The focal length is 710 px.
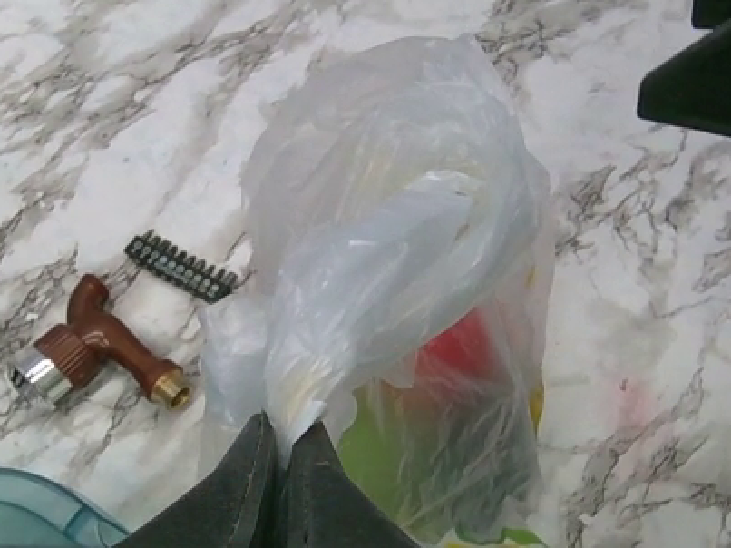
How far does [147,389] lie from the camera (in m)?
0.399

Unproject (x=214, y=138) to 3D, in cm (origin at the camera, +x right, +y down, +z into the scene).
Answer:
(-10.8, -9.5, 51.1)

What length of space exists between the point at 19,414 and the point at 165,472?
102 millimetres

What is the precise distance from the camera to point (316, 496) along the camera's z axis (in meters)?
0.096

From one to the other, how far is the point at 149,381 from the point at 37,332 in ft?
0.321

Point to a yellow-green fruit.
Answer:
(378, 443)

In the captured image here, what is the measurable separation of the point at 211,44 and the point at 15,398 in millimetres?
301

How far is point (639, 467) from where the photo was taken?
1.303 ft

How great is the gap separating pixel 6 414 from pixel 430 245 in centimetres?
35.3

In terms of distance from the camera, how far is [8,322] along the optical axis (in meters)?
0.444

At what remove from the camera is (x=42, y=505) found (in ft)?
1.011

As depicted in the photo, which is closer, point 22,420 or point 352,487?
point 352,487

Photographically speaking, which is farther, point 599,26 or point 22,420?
point 599,26

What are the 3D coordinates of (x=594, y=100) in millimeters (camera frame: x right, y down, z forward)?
(159, -120, 520)

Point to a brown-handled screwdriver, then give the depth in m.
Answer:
(106, 347), 0.411 m

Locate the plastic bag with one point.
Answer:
(396, 211)

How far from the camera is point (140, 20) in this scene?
0.568m

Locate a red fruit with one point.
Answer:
(463, 351)

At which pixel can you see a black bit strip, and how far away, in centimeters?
(182, 265), 45.3 centimeters

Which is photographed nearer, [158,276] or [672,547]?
[672,547]

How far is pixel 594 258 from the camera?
46.0 cm

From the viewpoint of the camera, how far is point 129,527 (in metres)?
0.382
